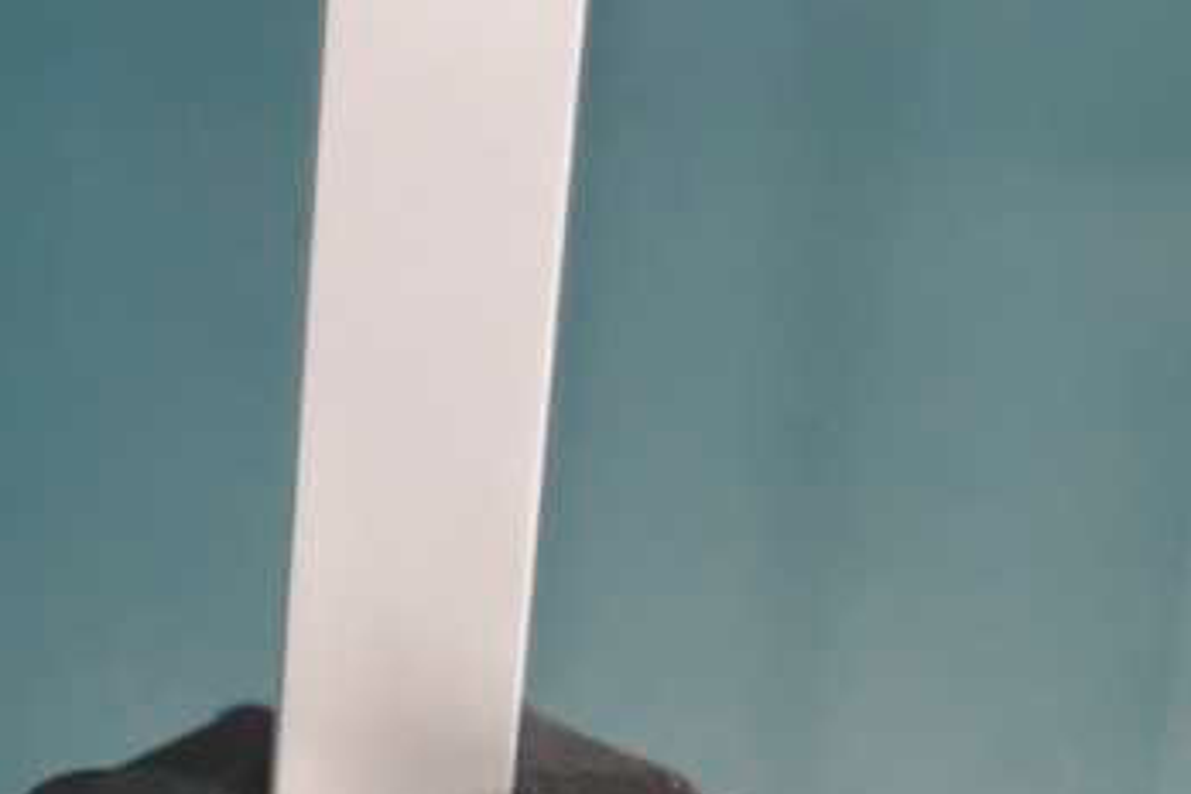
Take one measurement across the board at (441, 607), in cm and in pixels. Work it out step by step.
True size ≈ 1.5 cm
Opposite edges: (289, 597), (528, 613)
Apparent size = √((528 - 289)² + (613 - 597)²) = 240 px
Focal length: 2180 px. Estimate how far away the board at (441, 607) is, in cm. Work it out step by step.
Distance = focal length · true size / apparent size = 2180 · 1.5 / 240 = 13.6 cm
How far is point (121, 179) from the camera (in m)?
0.466
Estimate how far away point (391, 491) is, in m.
0.131
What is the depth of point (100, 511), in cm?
48.0
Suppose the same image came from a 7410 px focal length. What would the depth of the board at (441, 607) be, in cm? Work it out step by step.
Distance = focal length · true size / apparent size = 7410 · 1.5 / 240 = 46.3 cm
